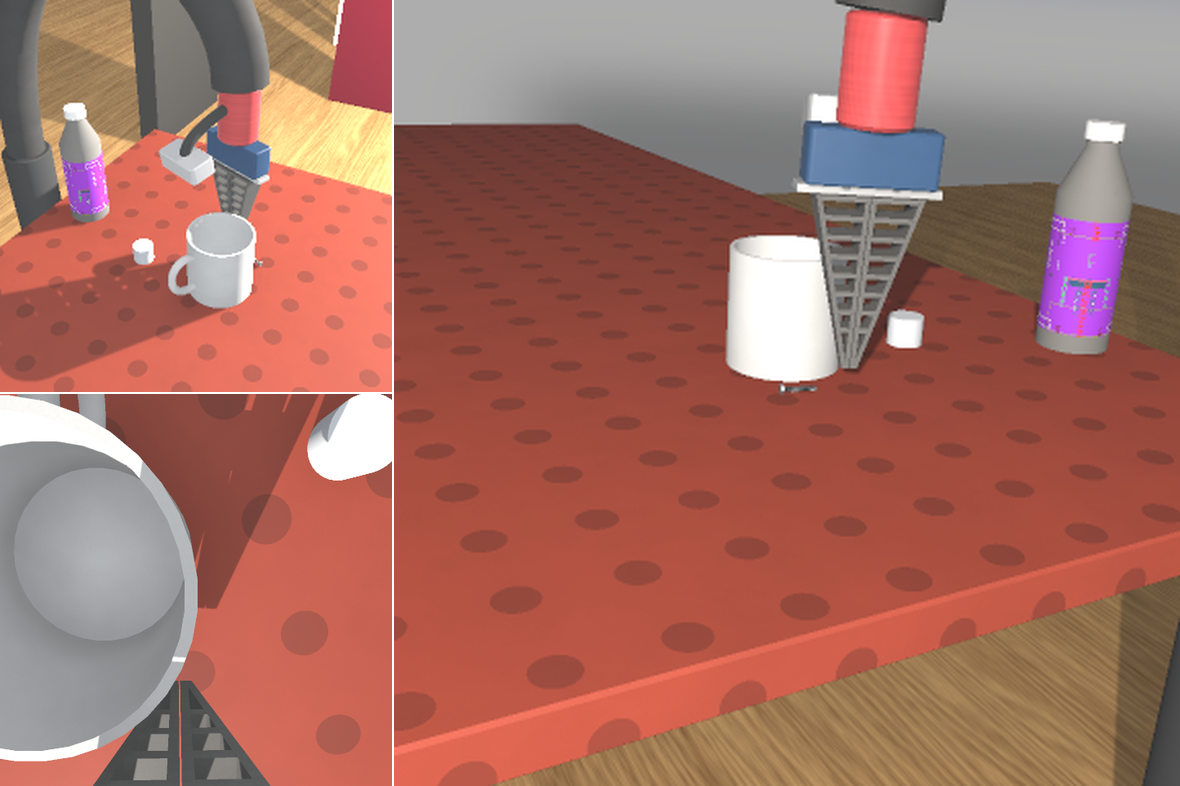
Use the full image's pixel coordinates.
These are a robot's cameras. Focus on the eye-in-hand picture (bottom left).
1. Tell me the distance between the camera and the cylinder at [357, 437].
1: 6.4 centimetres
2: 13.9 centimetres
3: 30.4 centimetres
2
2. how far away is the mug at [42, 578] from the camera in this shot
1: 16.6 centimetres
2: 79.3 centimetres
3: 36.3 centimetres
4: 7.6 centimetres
1
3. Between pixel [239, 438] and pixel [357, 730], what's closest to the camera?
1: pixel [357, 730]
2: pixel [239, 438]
2
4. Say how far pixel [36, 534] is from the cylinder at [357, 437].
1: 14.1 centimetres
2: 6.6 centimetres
1
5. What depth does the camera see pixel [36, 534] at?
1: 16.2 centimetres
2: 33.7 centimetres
1
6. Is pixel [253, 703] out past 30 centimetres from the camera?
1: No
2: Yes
1
